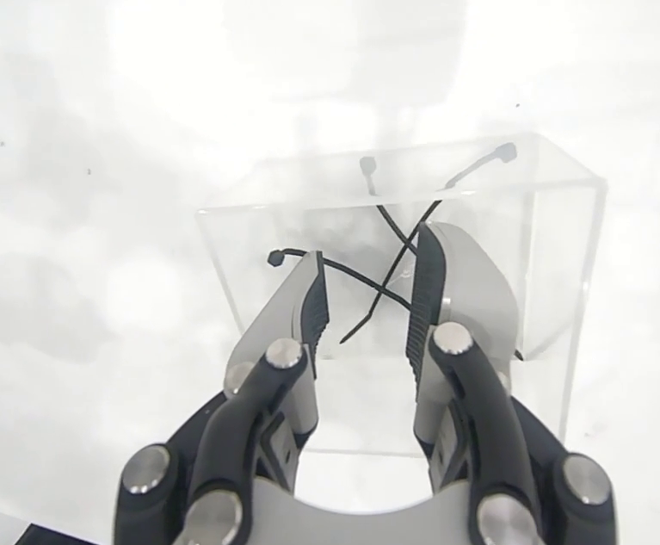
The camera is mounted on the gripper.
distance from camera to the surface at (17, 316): 21.1 centimetres
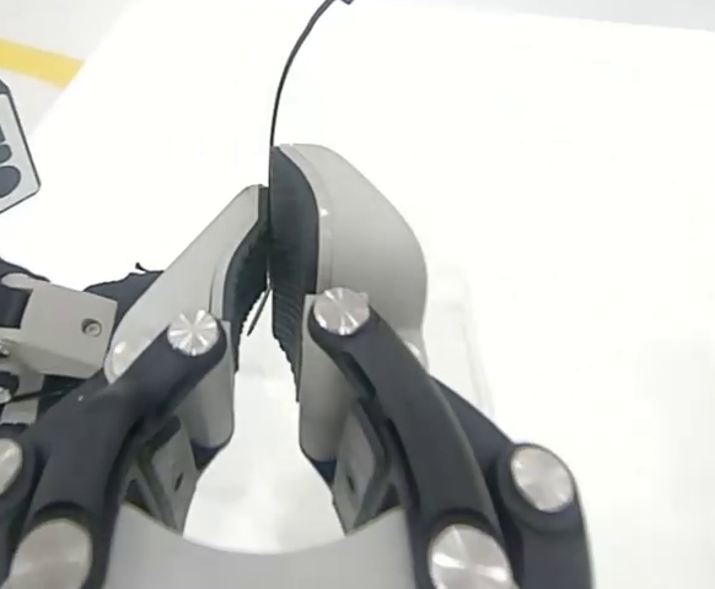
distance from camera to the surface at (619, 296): 29.3 centimetres
